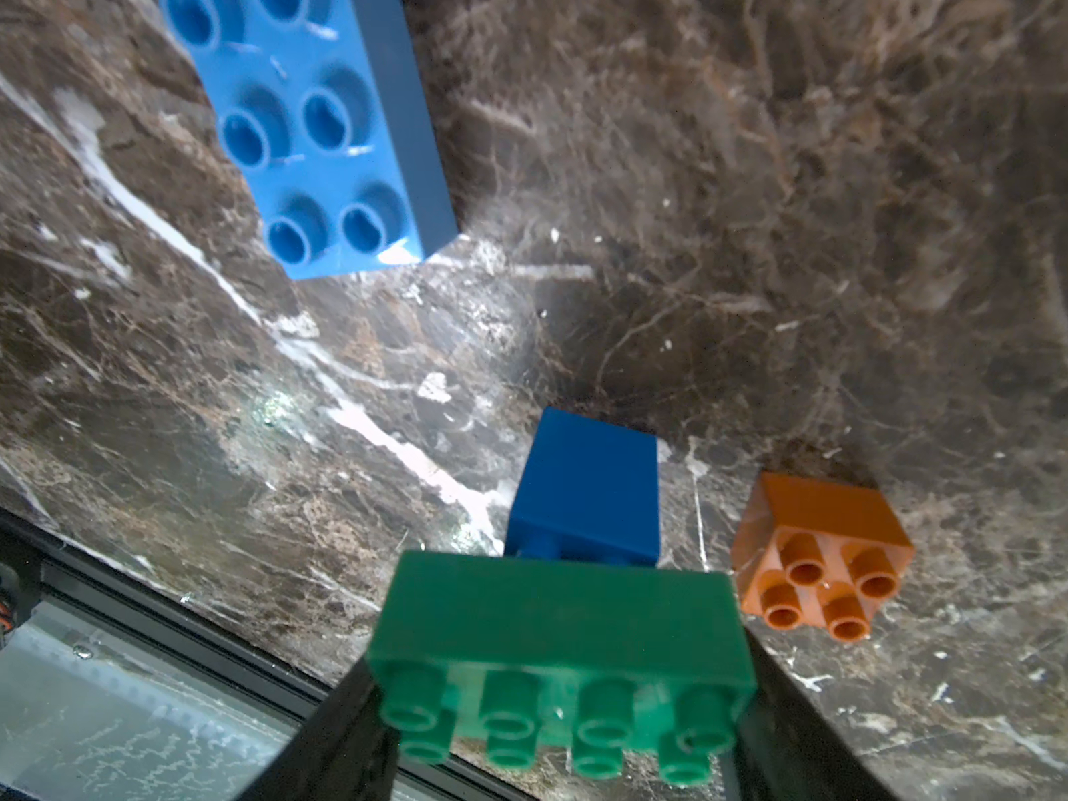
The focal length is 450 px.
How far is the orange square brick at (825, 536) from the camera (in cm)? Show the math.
Actual size ≈ 3.6 cm
Opposite edges: (809, 624), (835, 483)
Size in pixels = √((835 - 809)² + (624 - 483)²) = 143 px
Distance = focal length · actual size / size in pixels = 450 · 3.6 / 143 = 11.3 cm
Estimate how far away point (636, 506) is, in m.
0.100
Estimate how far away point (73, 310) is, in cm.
13.3
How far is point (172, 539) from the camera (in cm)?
18.6
